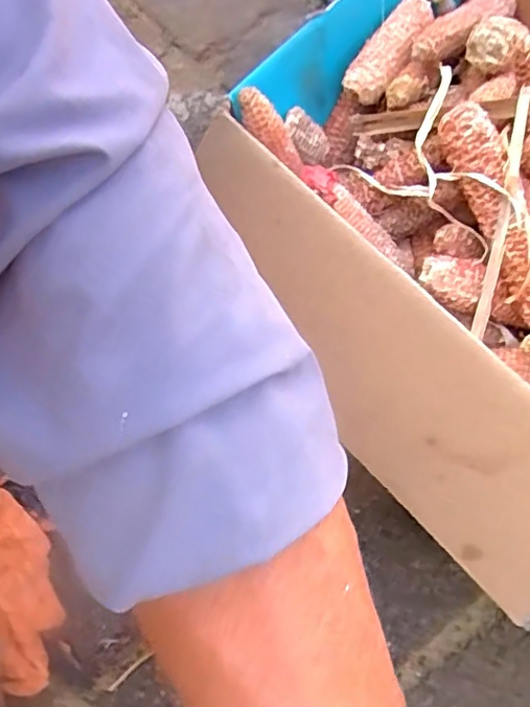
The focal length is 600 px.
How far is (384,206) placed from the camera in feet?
1.296

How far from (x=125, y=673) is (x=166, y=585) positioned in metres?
0.342

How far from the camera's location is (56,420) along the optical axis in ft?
0.460

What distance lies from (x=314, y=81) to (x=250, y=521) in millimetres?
355

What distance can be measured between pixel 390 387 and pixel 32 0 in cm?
26.7

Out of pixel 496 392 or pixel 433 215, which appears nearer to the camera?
pixel 496 392

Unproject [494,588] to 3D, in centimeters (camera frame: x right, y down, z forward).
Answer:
(13.5, 13.8, 35.0)

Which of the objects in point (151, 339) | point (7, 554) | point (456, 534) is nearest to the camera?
point (151, 339)

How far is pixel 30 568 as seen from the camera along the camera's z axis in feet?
1.425

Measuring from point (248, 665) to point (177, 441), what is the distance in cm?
5.4

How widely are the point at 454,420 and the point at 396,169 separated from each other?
16.4 cm

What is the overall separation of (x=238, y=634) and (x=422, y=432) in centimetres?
23.4

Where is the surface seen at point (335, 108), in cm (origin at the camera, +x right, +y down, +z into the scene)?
(5.0, -17.6, 42.9)

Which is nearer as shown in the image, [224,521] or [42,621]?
[224,521]

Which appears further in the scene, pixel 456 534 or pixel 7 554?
pixel 7 554

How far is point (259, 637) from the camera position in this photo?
13.7 cm

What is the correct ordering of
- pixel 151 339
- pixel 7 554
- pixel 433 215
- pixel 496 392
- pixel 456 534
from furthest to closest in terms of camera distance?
pixel 7 554, pixel 433 215, pixel 456 534, pixel 496 392, pixel 151 339

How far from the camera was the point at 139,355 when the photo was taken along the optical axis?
0.435 ft

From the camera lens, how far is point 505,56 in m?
0.351

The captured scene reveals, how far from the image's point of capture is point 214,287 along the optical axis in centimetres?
14.1

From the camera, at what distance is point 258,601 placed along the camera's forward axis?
138 mm

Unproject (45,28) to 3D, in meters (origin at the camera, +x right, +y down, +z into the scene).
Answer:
(-0.047, -0.070, 0.131)

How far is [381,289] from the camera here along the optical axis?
330 mm
